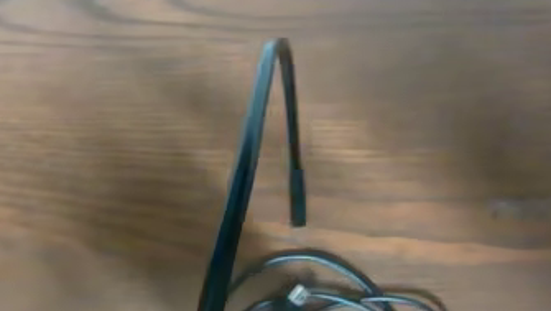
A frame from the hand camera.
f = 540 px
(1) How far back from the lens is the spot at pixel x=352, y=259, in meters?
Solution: Around 0.393 m.
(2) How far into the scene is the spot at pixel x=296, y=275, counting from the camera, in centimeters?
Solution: Around 39.3 cm.
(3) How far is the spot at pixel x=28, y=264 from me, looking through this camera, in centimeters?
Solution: Around 41.7 cm.
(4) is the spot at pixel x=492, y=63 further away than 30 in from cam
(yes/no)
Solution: No.
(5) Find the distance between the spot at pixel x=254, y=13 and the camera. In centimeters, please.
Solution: Around 48.2 cm.
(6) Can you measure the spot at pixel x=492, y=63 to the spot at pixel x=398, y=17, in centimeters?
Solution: Around 8.1 cm.
